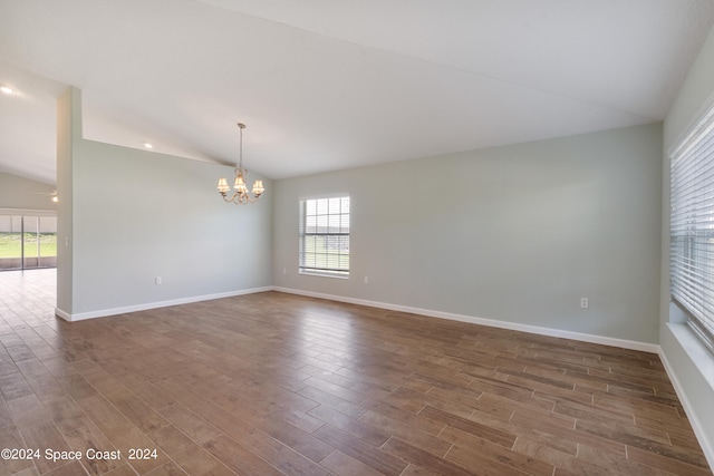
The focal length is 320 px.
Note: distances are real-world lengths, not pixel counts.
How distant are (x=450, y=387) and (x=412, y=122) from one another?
2.96 meters

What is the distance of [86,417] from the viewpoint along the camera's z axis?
2.12 meters

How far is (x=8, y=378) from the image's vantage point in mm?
2693

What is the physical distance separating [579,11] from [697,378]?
7.56ft

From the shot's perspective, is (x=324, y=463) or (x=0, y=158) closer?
(x=324, y=463)

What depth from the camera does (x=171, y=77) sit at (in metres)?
3.86

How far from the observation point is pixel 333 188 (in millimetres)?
6082

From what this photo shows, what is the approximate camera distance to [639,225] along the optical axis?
3.40 meters

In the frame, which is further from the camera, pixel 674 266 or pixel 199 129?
pixel 199 129

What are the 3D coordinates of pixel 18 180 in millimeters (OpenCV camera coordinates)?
(-10262, -1758, 9766)

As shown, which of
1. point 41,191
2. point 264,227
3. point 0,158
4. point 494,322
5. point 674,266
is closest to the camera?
point 674,266

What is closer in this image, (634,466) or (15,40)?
(634,466)

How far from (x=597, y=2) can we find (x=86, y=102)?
6043mm

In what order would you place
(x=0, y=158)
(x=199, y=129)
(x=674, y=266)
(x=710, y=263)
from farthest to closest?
(x=0, y=158)
(x=199, y=129)
(x=674, y=266)
(x=710, y=263)

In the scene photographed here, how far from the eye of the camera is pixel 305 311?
202 inches

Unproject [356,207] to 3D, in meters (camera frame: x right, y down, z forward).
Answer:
(-0.01, -0.54, 5.75)

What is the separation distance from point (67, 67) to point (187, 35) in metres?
1.96

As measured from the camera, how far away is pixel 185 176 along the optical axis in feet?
18.7

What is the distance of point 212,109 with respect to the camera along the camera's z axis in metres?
4.46

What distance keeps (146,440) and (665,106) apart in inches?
188

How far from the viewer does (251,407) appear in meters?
2.27

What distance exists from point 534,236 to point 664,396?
1974mm

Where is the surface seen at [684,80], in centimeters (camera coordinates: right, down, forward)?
(243, -117, 239)
